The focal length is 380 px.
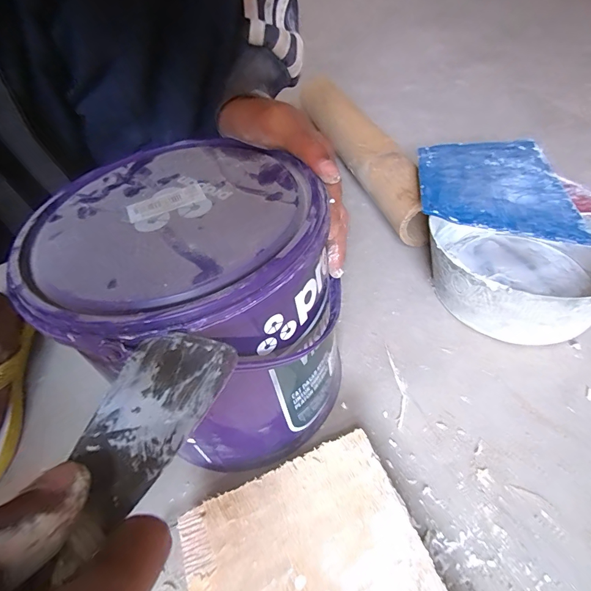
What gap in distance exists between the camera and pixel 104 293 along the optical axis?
19.0 centimetres

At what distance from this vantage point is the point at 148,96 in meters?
0.303

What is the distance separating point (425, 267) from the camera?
1.400 ft

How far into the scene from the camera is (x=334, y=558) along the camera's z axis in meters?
0.239

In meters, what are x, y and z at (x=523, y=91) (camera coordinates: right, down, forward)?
(0.447, -0.397, 0.698)

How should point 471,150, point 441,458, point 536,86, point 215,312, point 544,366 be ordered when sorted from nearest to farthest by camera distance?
1. point 215,312
2. point 441,458
3. point 544,366
4. point 471,150
5. point 536,86

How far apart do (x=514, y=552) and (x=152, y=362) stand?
265 mm

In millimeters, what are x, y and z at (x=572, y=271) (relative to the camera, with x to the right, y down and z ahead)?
(304, -27, 389)

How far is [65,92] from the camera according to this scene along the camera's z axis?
290 millimetres

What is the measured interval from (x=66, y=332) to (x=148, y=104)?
21.0 centimetres

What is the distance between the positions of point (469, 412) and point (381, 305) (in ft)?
0.455

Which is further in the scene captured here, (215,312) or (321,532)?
(321,532)

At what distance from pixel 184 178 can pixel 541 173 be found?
370 millimetres

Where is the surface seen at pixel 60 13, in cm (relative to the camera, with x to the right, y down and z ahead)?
(-13.6, -16.5, 23.5)

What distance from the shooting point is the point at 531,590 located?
9.09 inches

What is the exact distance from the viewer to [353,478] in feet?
0.880

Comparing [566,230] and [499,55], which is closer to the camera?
[566,230]

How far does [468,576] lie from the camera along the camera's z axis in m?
0.243

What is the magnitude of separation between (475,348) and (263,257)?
249mm

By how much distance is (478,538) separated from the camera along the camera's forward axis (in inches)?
10.00

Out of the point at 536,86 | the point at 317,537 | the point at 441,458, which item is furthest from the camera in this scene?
the point at 536,86

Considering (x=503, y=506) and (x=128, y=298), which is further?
(x=503, y=506)

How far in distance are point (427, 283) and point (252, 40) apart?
0.282 m
